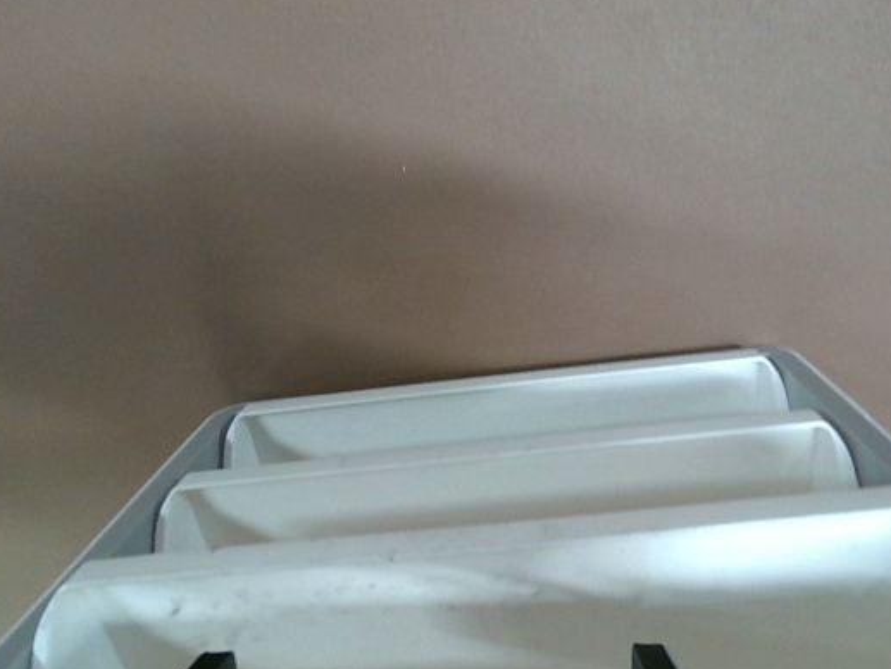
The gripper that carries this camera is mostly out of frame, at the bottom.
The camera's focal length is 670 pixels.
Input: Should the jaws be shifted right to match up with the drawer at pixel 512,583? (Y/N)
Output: Y.
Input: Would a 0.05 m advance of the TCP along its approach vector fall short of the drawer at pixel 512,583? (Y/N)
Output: N.
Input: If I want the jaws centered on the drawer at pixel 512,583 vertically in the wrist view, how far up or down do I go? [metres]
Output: Jog 0.010 m up.
